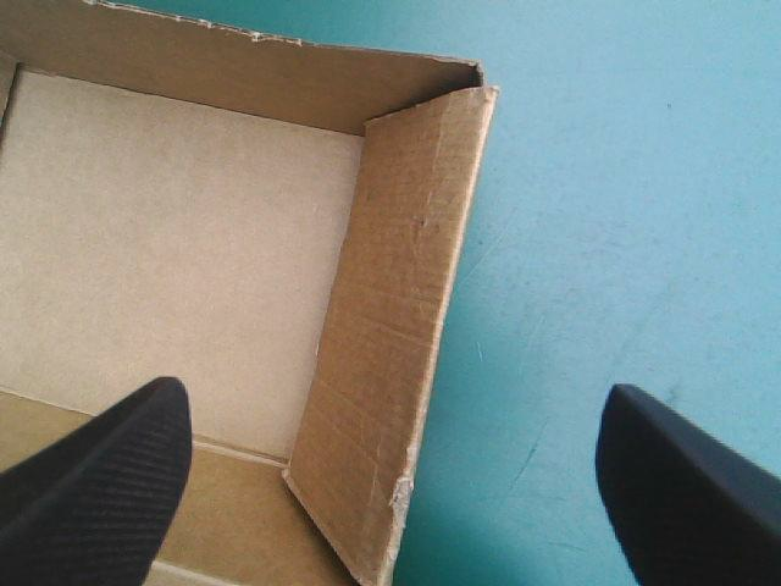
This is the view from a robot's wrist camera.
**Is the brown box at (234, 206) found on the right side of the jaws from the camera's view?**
No

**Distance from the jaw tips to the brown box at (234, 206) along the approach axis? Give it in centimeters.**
20.3

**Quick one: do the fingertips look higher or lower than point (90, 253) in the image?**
Lower

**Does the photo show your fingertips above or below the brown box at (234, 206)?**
Below

